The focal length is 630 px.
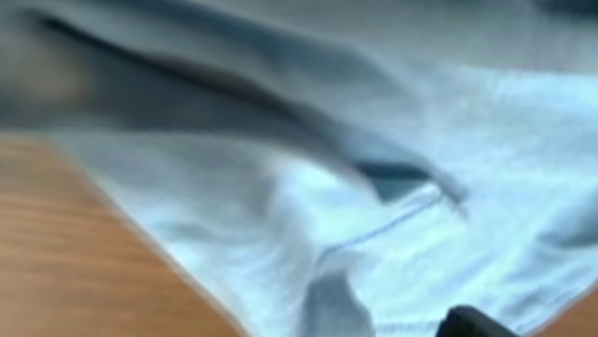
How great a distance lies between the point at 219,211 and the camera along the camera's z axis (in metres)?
0.133

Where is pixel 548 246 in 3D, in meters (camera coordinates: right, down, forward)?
(0.067, 0.021, 0.185)

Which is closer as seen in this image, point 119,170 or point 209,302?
point 119,170

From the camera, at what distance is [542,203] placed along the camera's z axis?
0.558 feet

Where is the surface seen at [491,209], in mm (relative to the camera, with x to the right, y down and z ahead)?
(47, 10, 167)

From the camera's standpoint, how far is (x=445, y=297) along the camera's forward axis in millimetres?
191

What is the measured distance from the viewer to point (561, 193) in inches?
6.66

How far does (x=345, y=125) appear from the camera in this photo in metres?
0.133

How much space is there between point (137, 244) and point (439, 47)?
0.263 ft

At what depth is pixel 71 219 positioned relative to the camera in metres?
0.135

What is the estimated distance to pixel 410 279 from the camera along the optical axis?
7.10 inches

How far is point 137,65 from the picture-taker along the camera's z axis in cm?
11.0

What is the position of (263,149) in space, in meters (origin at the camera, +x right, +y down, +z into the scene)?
(-0.007, -0.004, 0.127)

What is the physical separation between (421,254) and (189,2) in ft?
0.325

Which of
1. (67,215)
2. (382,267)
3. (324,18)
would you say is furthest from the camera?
(382,267)

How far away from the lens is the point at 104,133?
0.372 feet

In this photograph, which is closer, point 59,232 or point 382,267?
point 59,232

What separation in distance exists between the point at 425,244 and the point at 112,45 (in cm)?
9.9

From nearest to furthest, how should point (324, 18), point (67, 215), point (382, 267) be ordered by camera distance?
point (324, 18), point (67, 215), point (382, 267)

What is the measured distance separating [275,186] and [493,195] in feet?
0.193

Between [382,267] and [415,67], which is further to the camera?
[382,267]
